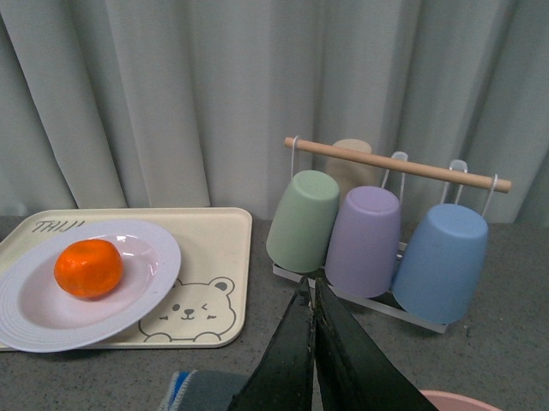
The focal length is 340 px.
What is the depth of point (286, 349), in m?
0.071
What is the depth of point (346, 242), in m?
0.352
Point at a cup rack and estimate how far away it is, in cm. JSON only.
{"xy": [456, 175], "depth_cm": 36.6}
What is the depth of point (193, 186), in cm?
57.5
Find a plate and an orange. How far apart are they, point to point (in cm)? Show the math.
Plate: at (43, 320), depth: about 39.9 cm
Orange: at (88, 269), depth: about 40.5 cm
Offset across the image: about 7.9 cm
Depth offset = 40.5 - 39.9 = 0.6 cm
Total distance = sqrt(offset across the image^2 + depth offset^2) = sqrt(7.9^2 + 0.6^2) = 7.9 cm
